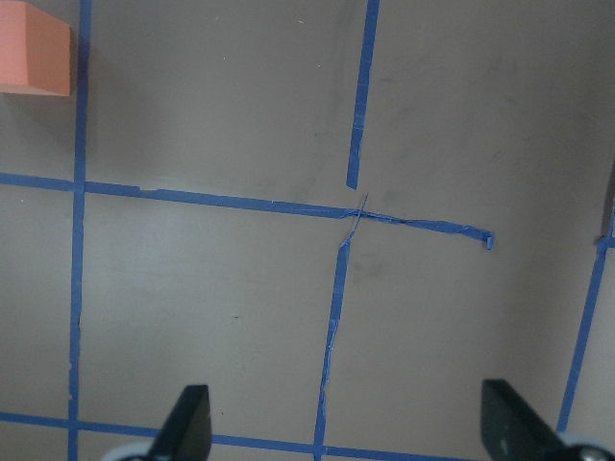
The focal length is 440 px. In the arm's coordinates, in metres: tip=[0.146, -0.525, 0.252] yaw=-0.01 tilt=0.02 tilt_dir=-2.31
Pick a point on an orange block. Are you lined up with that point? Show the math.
Orange block: pixel (35, 38)
Going straight down, the gripper lands at: (326, 264)
Gap right in the image: about -0.221 m
Gap up in the image: about 0.191 m
Image right, in the arm's axes = (cos(yaw), sin(yaw)) = (cos(-0.01), sin(-0.01)) = (1.000, -0.010)
Image up, in the arm's axes = (-sin(yaw), cos(yaw)) = (0.010, 1.000)
Move = gap right * image right + gap up * image up = -0.221 * (1.000, -0.010) + 0.191 * (0.010, 1.000) = (-0.219, 0.193) m
New position = tip + move = (0.146, -0.525) + (-0.219, 0.193) = (-0.073, -0.332) m
Distance to move = sqrt((-0.219)^2 + 0.193^2) = 0.292 m
Lined up (within 0.02 m)? 0.292 >= 0.02, so no
